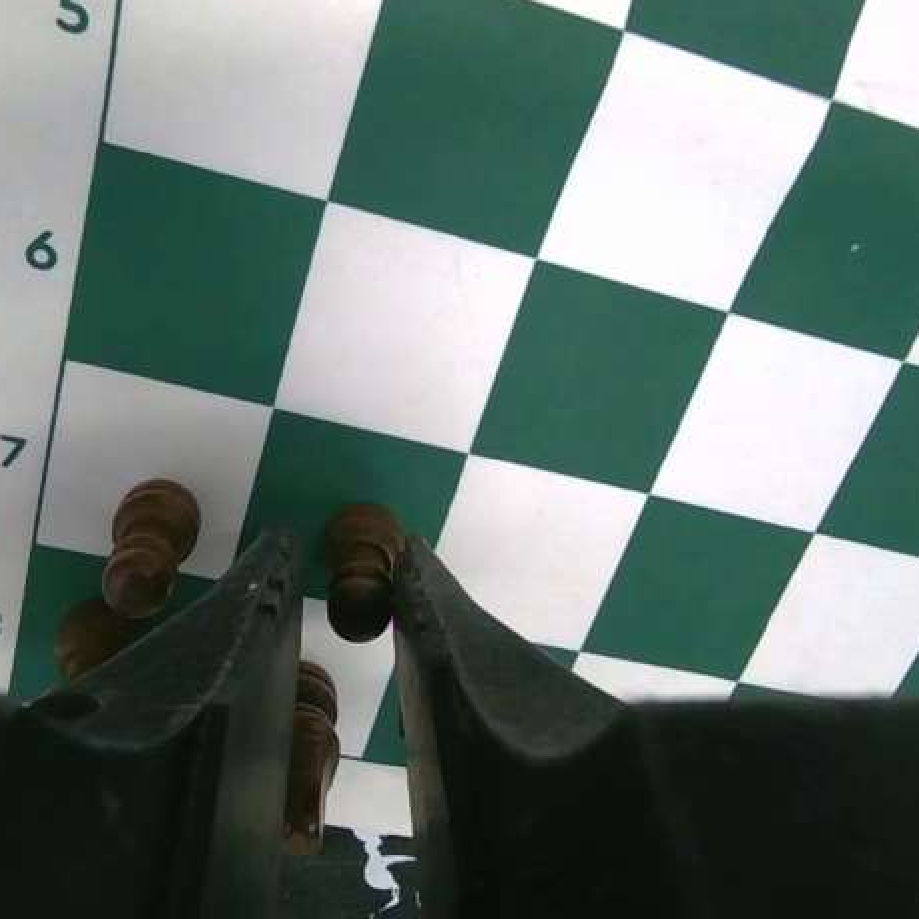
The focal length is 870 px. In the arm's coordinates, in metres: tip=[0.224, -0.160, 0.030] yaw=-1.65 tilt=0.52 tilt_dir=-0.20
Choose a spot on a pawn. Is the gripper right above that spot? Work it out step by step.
Pawn: pixel (361, 561)
Spot straight below the gripper: (343, 551)
Offset right in the image ≈ 0.003 m
Offset up in the image ≈ -0.002 m
Image right, in the arm's axes = (cos(yaw), sin(yaw)) = (cos(-1.65), sin(-1.65)) = (-0.079, -0.997)
Image up, in the arm's axes = (-sin(yaw), cos(yaw)) = (0.997, -0.079)
Move = offset right · image right + offset up · image up = 0.003 · (-0.079, -0.997) + (-0.002) · (0.997, -0.079) = (-0.002, -0.003) m
Goal = tip + move = (0.224, -0.160) + (-0.002, -0.003) = (0.222, -0.163) m
Distance to move = √((-0.002)² + (-0.003)²) = 0.004 m
Lined up (within 0.02 m)? 0.004 < 0.02, so yes
